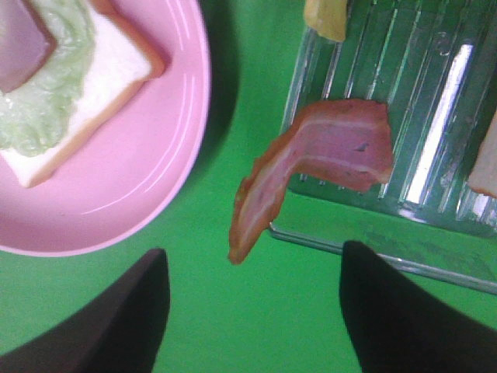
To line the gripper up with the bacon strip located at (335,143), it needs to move 0.045 m to the right.
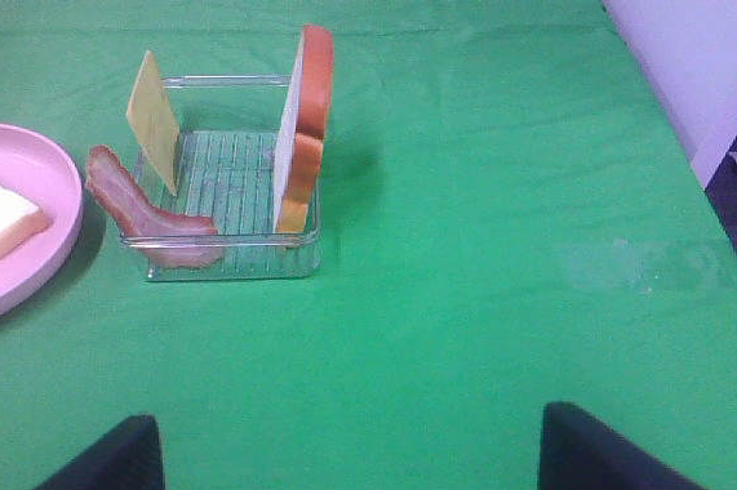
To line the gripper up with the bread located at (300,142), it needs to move 0.022 m to the left.
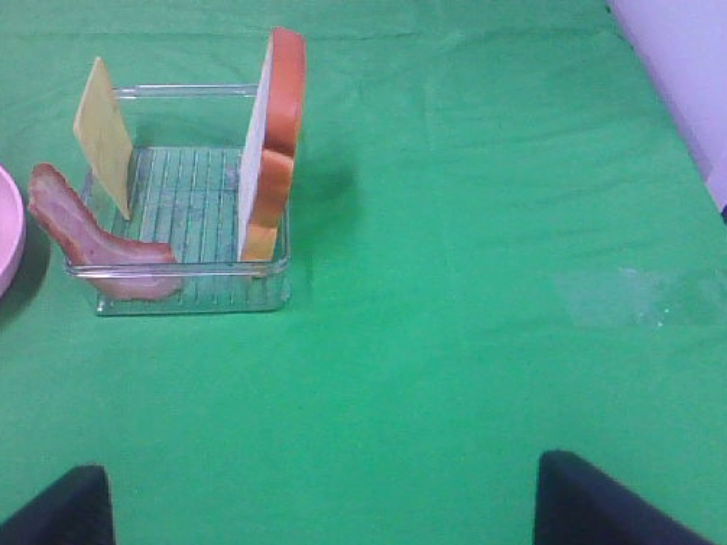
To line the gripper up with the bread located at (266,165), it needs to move 0.022 m to the left.
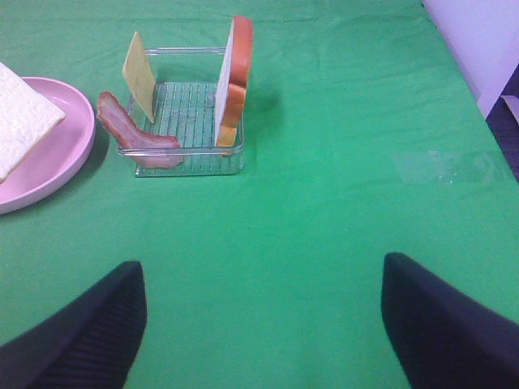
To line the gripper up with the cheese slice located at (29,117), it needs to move 0.247 m to the left.
